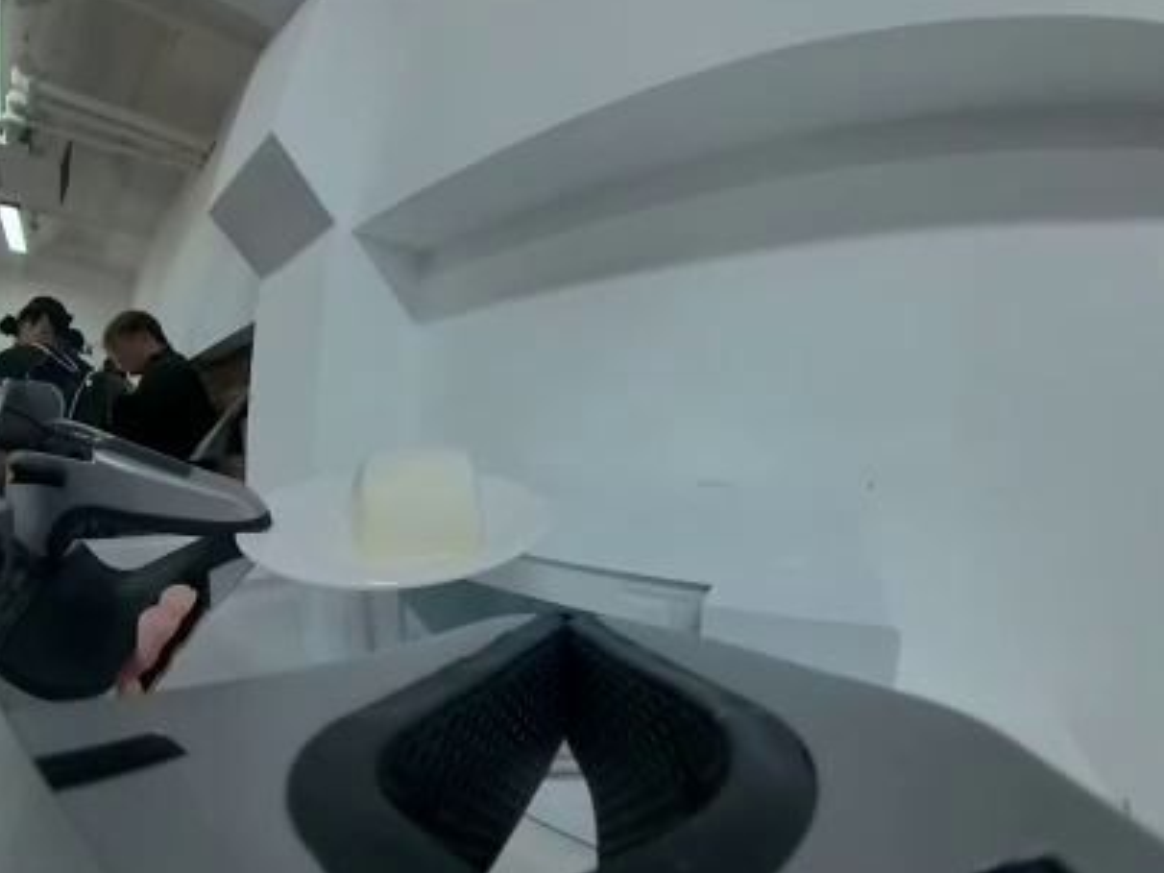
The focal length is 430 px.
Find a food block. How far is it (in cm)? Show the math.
Pixel: (419, 508)
Edge pixels: (352, 508), (479, 508)
Size in the image = 479 − 352 = 127 px
Real size ≈ 6.0 cm
Depth = focal length × real size ÷ size in the image = 430 × 6.0 ÷ 127 = 20.3 cm
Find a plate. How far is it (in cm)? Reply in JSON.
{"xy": [309, 525], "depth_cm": 18.8}
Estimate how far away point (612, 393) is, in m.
0.595
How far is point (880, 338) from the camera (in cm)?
42.6
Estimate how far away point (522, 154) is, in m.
0.547
